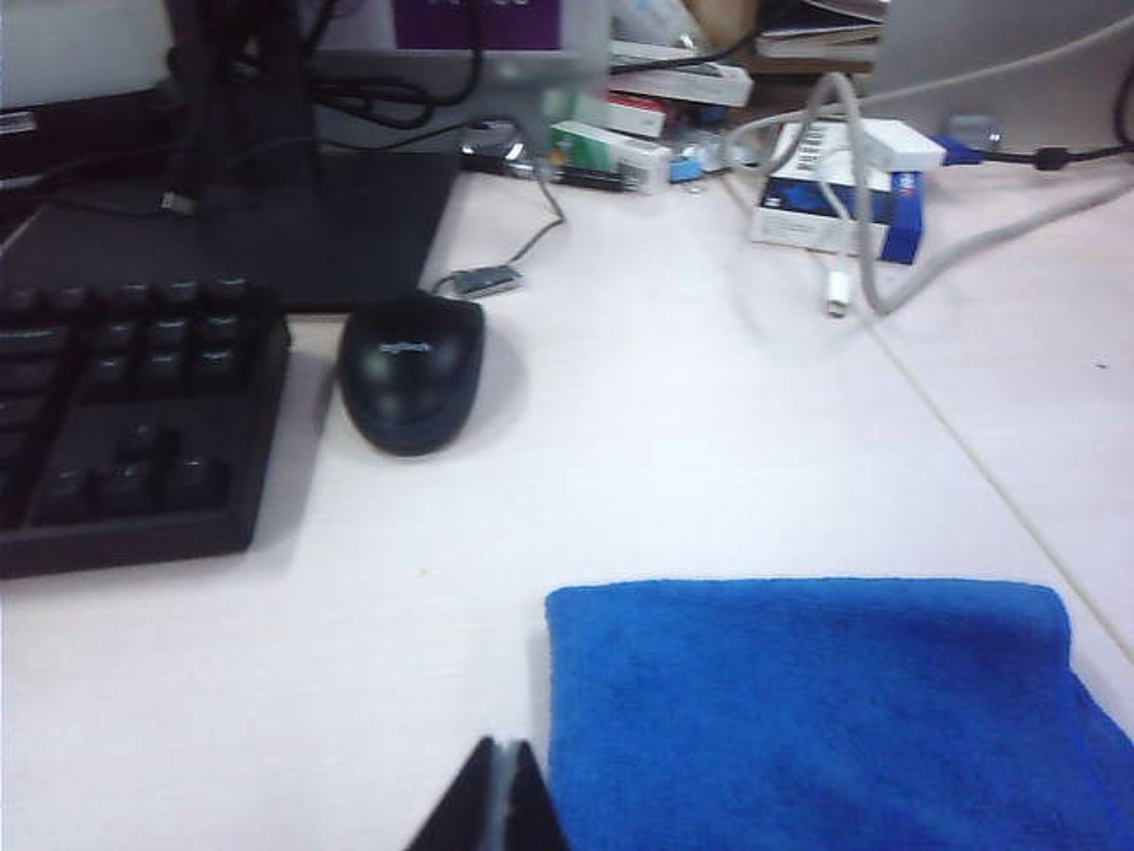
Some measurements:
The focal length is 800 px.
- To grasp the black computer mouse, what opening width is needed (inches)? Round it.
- 2 inches
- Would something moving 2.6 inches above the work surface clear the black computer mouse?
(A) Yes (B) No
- A
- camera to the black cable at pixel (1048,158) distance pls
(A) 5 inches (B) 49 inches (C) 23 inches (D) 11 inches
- C
